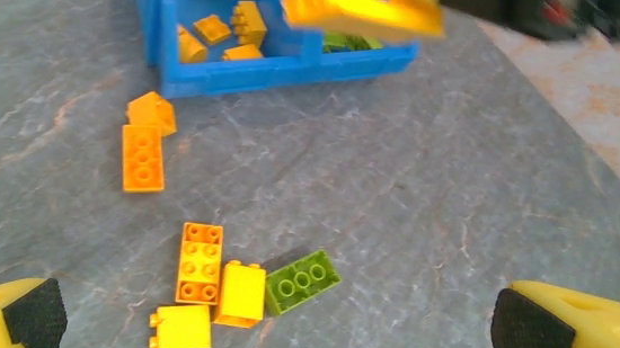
Seen from the camera, the orange lego brick at pixel x=141, y=152 lies at a depth of 384 millimetres.
